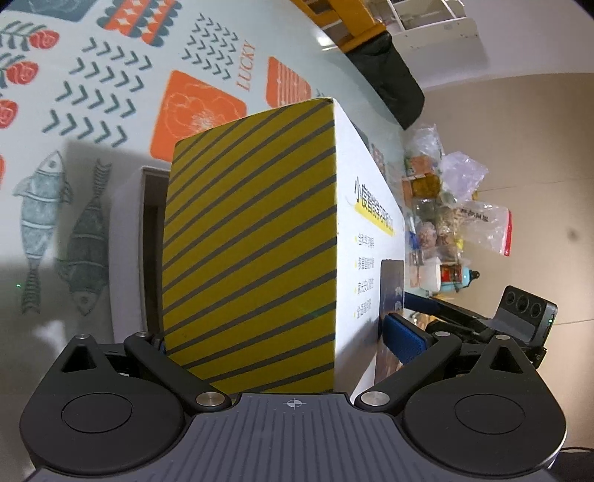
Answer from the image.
**Question:** distance from the spot at (360,42) to the spot at (529,204)? Use inches. Digits only.
**Answer:** 26.4

**Question:** What's the camera's distance to the spot at (360,42)? Use inches. Digits only.
**Answer:** 22.6

**Question:** Please determine how far apart the spot at (484,129) and the spot at (513,207) are. Use inches. Digits only.
**Answer:** 11.7

**Question:** More than 47 inches between the camera and the spot at (513,207)? Return a boolean.
**Answer:** False

**Question:** is the spot at (445,58) behind the spot at (529,204) depth-wise
Return a boolean.
**Answer:** True

**Question:** Now find how far the spot at (178,60) is from the spot at (395,411). Use inches. Digits only.
**Answer:** 11.6

**Question:** How far off is the spot at (178,60) from whoever took this picture? Use inches. Digits only.
**Answer:** 7.8

**Question:** checking depth order, the spot at (484,129) or the spot at (395,411) nearer the camera?
**Answer:** spot at (395,411)

